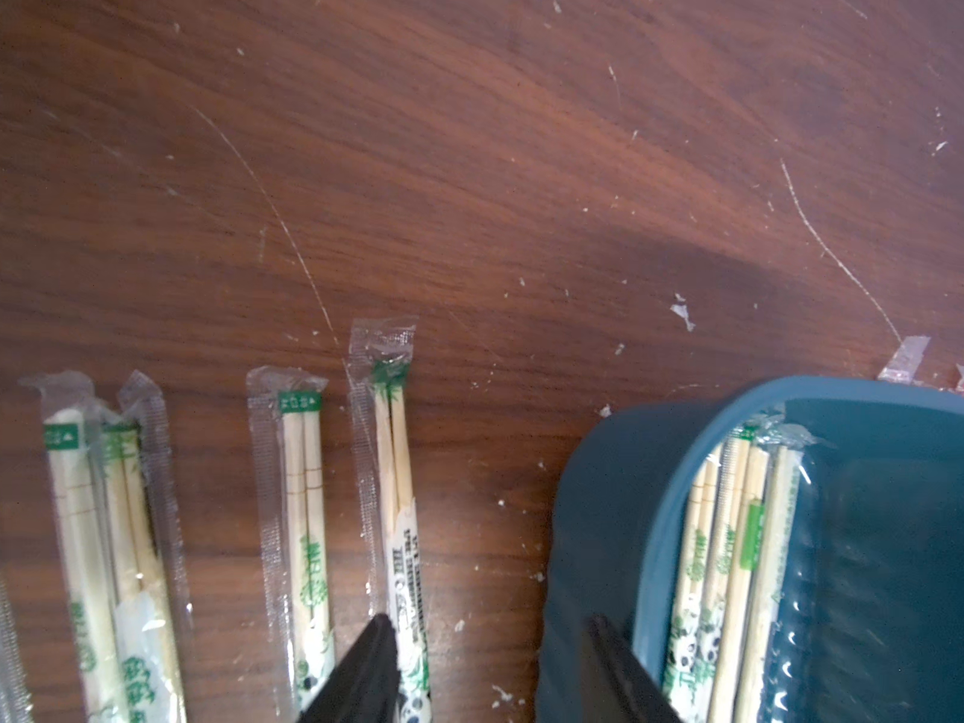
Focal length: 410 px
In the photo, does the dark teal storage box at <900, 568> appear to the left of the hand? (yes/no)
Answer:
No.
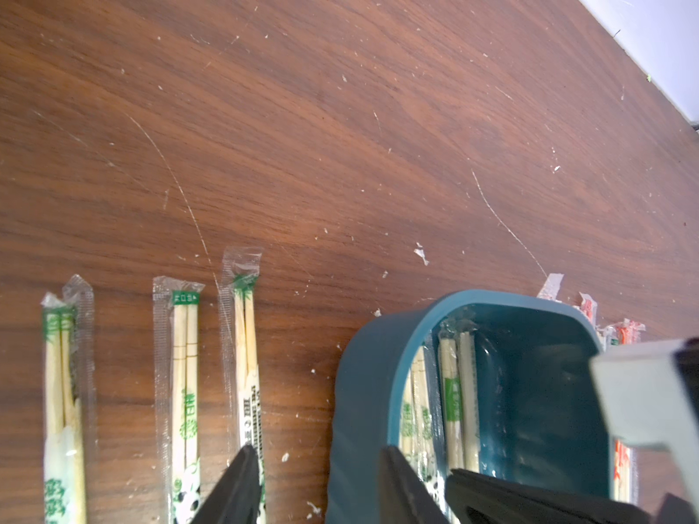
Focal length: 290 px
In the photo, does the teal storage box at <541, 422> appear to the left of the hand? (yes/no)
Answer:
No.
